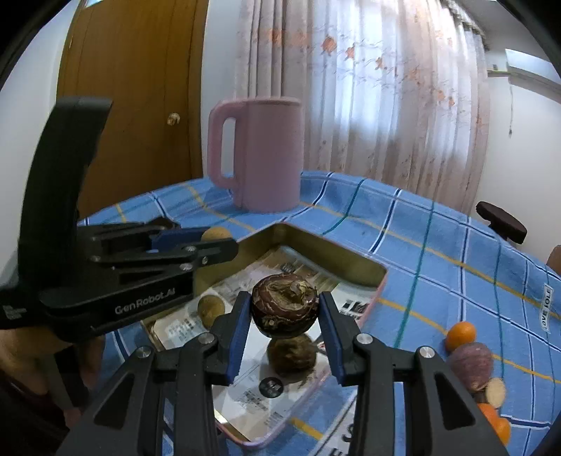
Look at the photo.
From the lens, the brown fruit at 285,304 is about 10.6 centimetres away.
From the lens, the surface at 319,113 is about 91.1 centimetres away.
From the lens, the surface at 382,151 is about 113.1 centimetres away.
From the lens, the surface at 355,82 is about 88.2 centimetres away.
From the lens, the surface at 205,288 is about 21.9 centimetres away.
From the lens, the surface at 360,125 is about 103.2 centimetres away.
